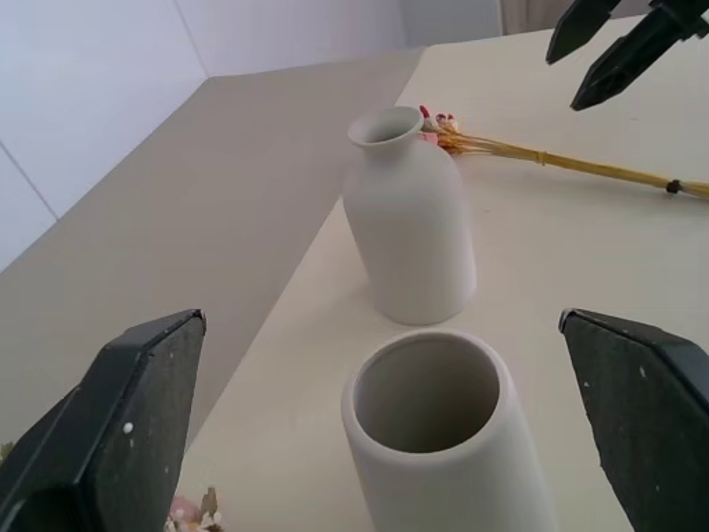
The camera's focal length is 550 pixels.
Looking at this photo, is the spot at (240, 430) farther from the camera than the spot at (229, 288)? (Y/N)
N
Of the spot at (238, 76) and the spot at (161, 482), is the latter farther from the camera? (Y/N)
N
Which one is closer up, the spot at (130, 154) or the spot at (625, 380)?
It looks like the spot at (625, 380) is nearer.
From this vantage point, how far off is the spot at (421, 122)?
Maybe 0.322 m.
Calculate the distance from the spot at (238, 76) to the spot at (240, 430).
Estimated: 0.741 m.
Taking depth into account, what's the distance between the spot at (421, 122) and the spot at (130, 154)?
Roughly 0.626 m in a straight line.
